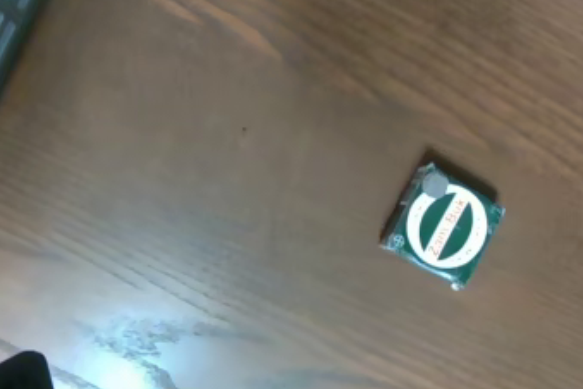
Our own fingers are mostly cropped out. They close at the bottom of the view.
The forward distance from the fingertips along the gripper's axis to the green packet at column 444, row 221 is 259 mm.
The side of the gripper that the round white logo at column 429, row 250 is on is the right.
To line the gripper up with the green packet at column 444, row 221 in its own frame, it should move 85 mm right and 113 mm down.
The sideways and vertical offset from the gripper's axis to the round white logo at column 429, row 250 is 75 mm right and 130 mm down.
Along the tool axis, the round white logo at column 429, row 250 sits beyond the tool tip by 249 mm.
